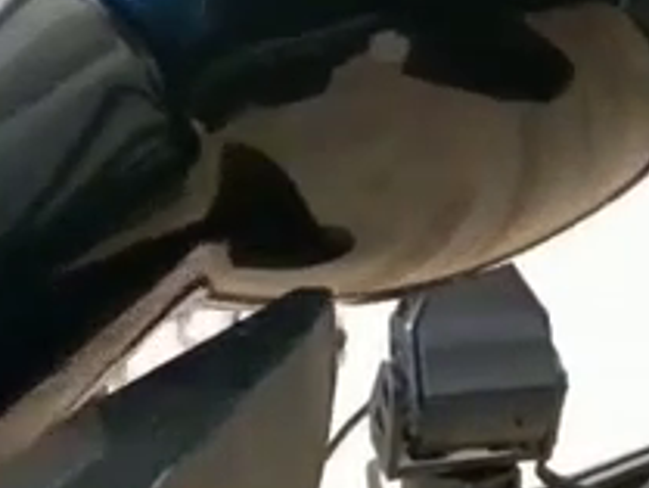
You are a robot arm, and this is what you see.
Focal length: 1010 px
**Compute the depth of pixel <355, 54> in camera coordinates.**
About 3.8in.

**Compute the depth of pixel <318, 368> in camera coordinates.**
About 3.9in.

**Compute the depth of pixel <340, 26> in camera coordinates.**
About 3.7in.

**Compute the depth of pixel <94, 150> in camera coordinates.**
About 3.6in.

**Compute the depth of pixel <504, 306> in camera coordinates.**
About 18.4in.

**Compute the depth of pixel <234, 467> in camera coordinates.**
About 3.2in.

